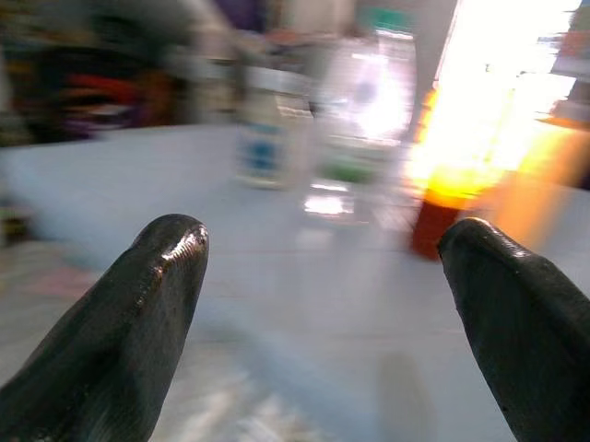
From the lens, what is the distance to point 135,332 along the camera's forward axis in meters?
0.06

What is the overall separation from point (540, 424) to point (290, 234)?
1.009 feet

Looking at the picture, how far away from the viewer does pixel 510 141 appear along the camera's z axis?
321 millimetres

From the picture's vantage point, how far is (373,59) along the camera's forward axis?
13.18 inches

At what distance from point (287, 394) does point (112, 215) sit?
0.24 metres

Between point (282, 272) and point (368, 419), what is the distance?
0.445 feet

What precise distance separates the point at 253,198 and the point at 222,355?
23.2cm

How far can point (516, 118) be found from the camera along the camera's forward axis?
0.32 meters

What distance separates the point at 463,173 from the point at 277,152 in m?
0.21

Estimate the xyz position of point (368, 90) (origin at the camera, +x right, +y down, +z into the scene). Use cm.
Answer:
(6.8, -11.7, 34.7)

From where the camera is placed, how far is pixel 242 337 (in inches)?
9.20

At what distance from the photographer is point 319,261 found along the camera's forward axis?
0.33 meters

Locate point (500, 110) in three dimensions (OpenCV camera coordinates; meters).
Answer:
(0.175, -0.091, 0.320)

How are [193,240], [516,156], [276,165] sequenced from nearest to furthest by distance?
[193,240] → [516,156] → [276,165]

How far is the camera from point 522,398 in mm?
71

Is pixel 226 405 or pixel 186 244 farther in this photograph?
pixel 226 405

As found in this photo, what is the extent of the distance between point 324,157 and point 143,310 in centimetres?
33.8

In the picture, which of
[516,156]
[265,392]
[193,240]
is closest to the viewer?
[193,240]

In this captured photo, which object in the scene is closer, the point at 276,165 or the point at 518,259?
the point at 518,259

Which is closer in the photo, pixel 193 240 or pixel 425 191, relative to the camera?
pixel 193 240

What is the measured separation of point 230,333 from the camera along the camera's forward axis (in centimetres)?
23.5

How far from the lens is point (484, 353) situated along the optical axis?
0.08m

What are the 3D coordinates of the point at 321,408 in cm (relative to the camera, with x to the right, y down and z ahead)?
(1.4, 10.2, 19.8)
